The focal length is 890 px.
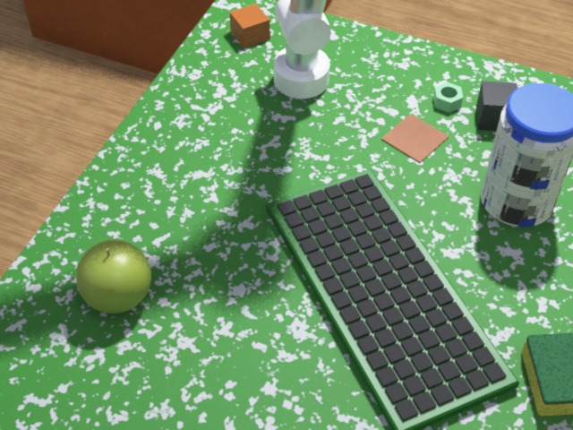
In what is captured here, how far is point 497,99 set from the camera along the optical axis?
104.9cm

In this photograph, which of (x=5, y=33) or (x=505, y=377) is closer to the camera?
(x=505, y=377)

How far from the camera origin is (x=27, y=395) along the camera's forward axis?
33.22 inches

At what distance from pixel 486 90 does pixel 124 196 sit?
0.442 metres

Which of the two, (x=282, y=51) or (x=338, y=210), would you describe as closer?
(x=338, y=210)

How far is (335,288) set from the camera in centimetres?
90.5

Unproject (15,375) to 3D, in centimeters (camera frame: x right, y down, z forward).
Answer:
(-26.0, 15.4, 85.7)

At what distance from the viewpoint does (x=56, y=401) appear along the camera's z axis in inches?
33.07

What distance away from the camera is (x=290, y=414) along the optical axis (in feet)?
2.733

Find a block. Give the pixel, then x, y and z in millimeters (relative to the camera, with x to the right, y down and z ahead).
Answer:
(492, 103), at (241, -130, 1045)

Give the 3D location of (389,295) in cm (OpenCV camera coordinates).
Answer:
(10.5, 8.1, 90.3)

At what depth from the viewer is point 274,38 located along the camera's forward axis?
1.183m

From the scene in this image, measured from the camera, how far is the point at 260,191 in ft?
3.315

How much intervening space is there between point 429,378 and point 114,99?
58.28 inches

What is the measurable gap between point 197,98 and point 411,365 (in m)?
0.449

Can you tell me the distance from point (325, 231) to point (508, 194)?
7.77 inches

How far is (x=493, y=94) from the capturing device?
1055 mm

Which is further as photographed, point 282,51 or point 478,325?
point 282,51
